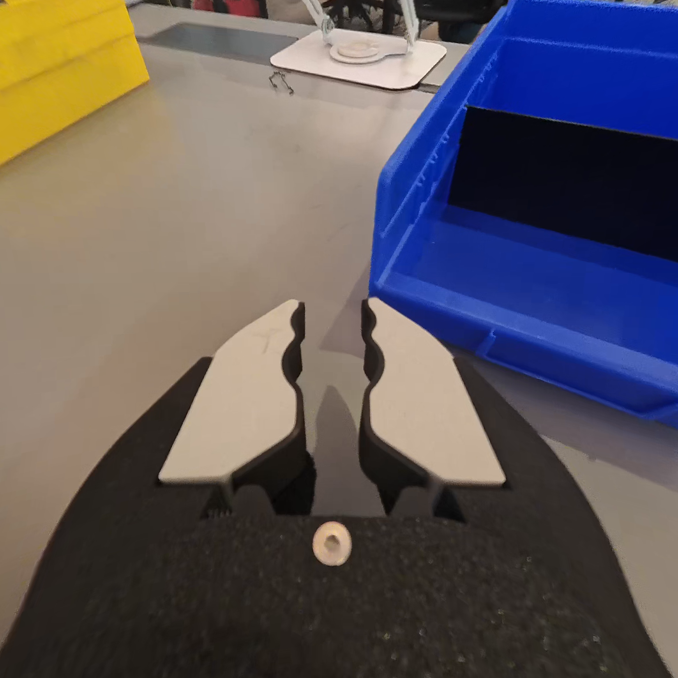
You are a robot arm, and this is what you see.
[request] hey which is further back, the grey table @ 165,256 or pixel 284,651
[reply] It's the grey table @ 165,256.
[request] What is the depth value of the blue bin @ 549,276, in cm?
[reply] Around 22.5 cm.
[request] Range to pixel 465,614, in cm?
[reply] 4.4 cm.
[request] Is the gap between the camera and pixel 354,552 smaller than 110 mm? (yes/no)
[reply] Yes.
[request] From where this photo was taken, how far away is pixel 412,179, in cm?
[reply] The depth is 16.0 cm.
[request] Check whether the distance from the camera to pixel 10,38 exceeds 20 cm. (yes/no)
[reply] Yes.
